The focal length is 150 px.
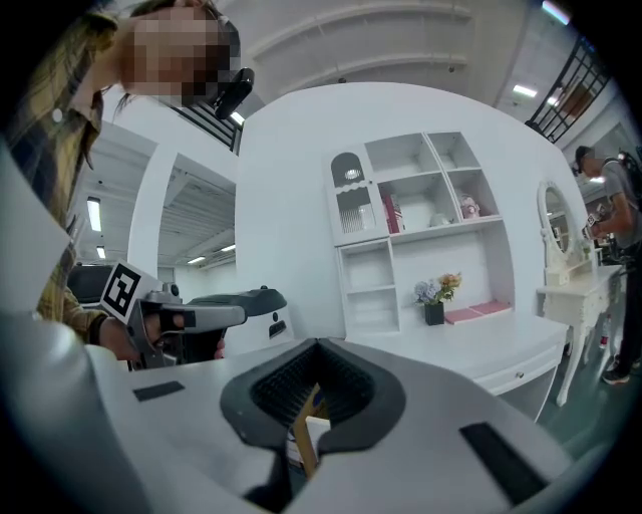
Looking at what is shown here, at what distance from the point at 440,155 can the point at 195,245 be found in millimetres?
5379

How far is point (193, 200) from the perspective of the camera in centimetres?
189.1

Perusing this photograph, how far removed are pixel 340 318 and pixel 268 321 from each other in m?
0.51

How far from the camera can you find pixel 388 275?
3.075 ft

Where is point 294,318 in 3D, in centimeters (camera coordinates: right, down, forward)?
(-21.7, 47.3, 116.5)

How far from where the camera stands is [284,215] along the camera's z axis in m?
1.27

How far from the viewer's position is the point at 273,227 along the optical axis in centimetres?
131.0

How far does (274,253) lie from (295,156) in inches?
37.92

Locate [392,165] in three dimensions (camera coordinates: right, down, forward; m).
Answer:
(0.538, -0.716, 0.970)

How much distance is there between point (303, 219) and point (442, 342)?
1177mm

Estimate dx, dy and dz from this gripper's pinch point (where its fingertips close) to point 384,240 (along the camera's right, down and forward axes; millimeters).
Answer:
(335, -154, 639)

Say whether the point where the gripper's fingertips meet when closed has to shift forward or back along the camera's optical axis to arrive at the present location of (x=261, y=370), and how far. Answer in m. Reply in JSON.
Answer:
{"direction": "back", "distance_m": 0.044}

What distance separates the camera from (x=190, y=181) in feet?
4.42

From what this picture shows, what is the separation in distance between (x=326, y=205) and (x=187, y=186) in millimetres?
2042

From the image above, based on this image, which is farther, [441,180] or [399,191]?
[399,191]

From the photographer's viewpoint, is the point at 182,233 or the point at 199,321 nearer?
the point at 199,321

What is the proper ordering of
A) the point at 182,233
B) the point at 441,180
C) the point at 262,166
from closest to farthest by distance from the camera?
the point at 441,180 < the point at 262,166 < the point at 182,233

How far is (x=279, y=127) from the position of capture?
1433mm

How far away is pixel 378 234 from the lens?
2.436 feet

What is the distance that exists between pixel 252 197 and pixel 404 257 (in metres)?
1.53

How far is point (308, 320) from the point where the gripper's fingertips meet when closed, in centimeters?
109.3

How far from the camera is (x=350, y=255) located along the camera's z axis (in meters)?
1.04

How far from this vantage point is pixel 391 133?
0.97 metres

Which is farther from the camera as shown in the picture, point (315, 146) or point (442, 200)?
point (315, 146)

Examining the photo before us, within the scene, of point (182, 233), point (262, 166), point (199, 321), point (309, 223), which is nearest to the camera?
point (199, 321)

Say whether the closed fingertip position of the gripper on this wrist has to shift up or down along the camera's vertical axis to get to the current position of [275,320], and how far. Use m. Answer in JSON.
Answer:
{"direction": "down", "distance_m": 0.286}

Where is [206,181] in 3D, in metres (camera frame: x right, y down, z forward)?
(-1.334, -0.915, 1.389)
